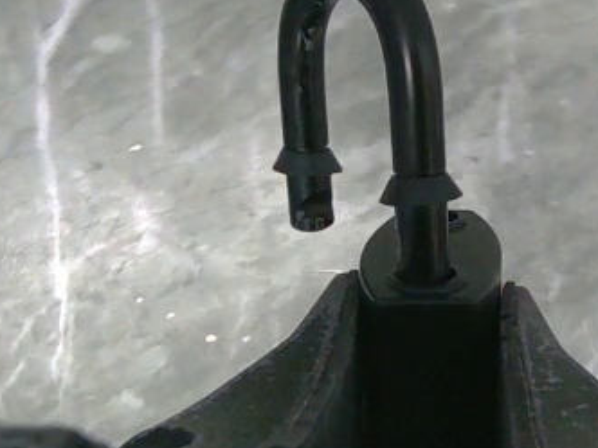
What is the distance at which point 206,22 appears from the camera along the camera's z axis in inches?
8.89

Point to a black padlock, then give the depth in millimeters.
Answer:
(429, 382), 94 millimeters

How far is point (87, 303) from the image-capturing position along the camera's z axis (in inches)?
10.25

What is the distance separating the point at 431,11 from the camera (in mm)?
226

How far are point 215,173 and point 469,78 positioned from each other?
82 millimetres

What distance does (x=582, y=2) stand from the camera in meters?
0.226

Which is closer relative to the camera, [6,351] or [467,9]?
[467,9]

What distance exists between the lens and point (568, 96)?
0.239 metres

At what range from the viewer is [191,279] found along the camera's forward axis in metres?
0.259

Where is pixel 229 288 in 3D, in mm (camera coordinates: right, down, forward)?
(-21, 21, 261)

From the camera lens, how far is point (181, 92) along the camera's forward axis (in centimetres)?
23.4

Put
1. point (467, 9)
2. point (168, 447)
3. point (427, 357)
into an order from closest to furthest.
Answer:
1. point (168, 447)
2. point (427, 357)
3. point (467, 9)

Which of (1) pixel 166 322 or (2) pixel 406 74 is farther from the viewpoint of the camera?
(1) pixel 166 322

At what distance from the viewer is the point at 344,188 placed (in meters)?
0.248

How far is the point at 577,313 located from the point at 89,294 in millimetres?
165

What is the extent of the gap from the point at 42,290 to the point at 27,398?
0.040m

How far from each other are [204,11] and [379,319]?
13.4 centimetres

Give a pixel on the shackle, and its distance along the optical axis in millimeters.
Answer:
[420, 94], 115 millimeters

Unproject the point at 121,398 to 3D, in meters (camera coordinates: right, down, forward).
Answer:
(-0.056, 0.057, 0.276)
